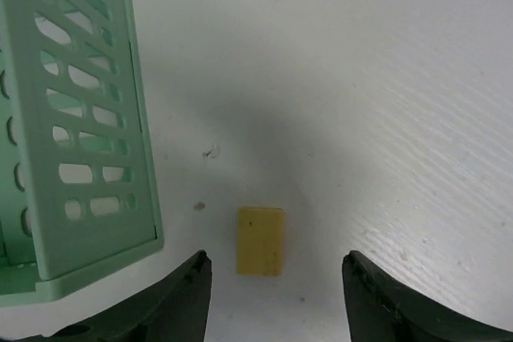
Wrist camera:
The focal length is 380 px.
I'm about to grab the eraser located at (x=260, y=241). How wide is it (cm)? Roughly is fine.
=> The eraser located at (x=260, y=241): about 2cm.
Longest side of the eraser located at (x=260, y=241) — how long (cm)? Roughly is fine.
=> Probably 3cm.
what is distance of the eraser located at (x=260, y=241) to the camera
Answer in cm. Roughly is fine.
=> I'd estimate 19cm.
